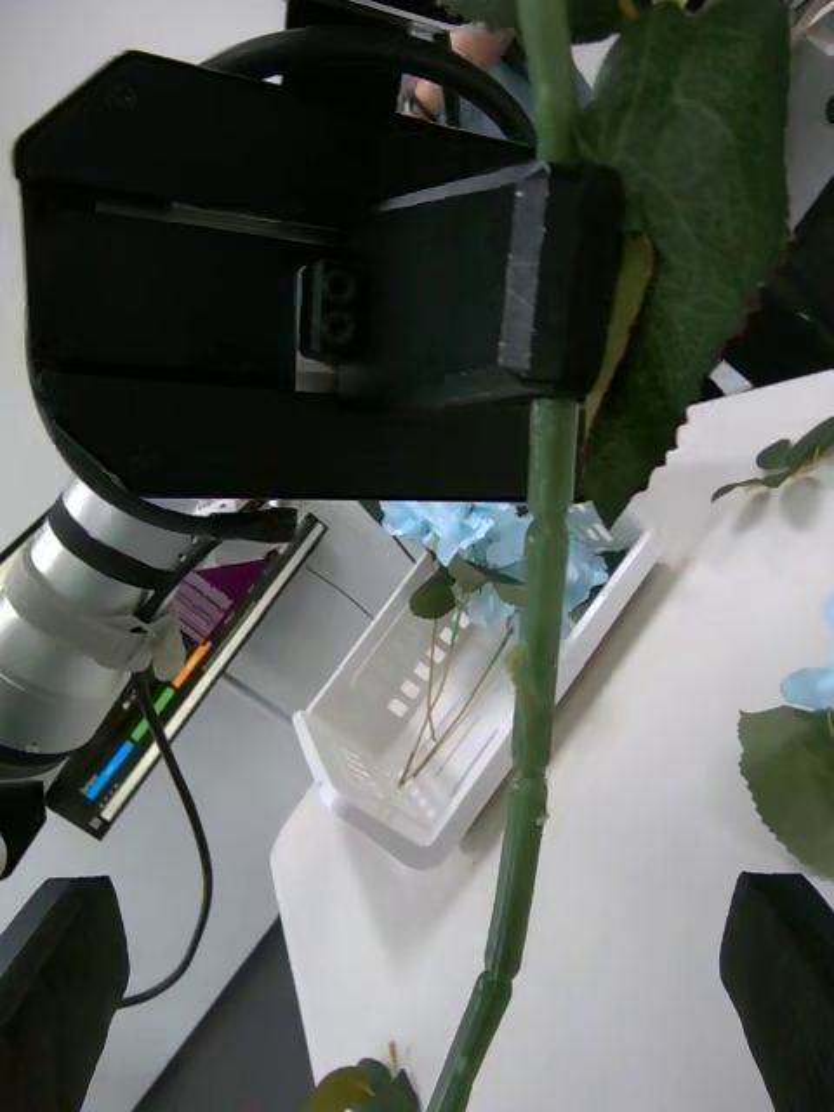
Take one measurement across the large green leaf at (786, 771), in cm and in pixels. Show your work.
True size ~ 6.9 cm
Opposite edges: (786, 708), (786, 847)
Size in the image = 847 - 708 = 139 px
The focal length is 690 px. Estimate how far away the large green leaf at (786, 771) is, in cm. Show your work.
Distance from the camera = focal length * true size / size in the image = 690 * 6.9 / 139 = 34.3 cm
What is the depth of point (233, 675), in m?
2.273
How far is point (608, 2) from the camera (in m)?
0.076
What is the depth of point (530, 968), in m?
0.428
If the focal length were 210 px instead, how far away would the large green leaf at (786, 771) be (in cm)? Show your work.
Distance from the camera = focal length * true size / size in the image = 210 * 6.9 / 139 = 10.4 cm
